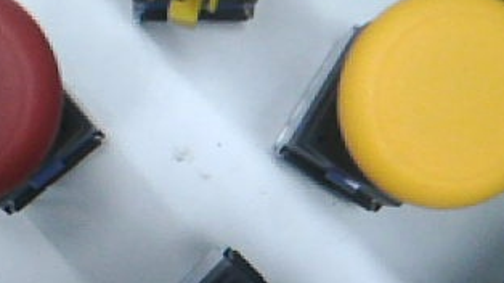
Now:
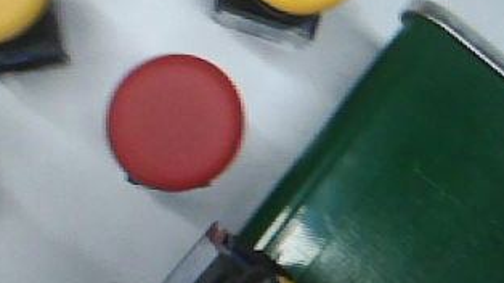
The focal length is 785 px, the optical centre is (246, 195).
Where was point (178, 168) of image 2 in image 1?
out of view
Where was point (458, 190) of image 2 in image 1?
out of view
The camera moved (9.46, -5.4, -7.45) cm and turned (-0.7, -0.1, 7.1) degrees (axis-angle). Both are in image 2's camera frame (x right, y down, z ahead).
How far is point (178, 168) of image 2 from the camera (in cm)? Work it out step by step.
Match in image 1: out of view, so can't triangulate
Depth by eye ~ 21.3 cm
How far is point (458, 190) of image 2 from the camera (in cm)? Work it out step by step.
Match in image 1: out of view, so can't triangulate
Depth by eye ~ 22.8 cm
